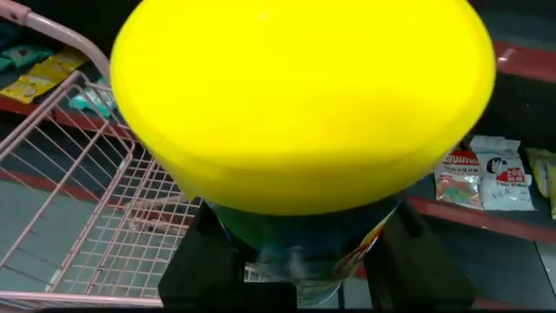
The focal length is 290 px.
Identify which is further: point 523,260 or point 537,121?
point 523,260

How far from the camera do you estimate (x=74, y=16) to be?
0.859 meters

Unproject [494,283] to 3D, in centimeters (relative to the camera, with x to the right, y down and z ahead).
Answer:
(80.0, 44.7, 102.8)

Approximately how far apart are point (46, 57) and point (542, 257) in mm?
1976

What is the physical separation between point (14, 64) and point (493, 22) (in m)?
1.291

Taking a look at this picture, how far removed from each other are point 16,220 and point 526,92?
1.800 m

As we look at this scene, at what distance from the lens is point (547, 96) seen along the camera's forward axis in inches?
29.83

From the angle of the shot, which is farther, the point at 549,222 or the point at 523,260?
the point at 523,260

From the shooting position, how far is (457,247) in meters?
1.091

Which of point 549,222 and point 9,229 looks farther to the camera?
point 9,229

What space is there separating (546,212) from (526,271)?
1.622 ft

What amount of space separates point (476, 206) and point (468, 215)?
0.096 ft

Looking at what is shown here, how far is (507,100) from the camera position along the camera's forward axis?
0.790 m

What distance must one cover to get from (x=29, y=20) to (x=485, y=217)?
41.20 inches

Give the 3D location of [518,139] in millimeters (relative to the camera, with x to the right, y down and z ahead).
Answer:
(760, -73, 878)

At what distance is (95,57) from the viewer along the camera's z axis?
494 mm

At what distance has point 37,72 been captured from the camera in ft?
2.890

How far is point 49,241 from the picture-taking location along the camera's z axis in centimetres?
105.0

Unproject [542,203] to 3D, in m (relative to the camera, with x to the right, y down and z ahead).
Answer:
(0.718, 0.111, 0.755)

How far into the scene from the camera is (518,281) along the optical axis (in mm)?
1042

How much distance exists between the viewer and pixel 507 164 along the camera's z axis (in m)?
0.770
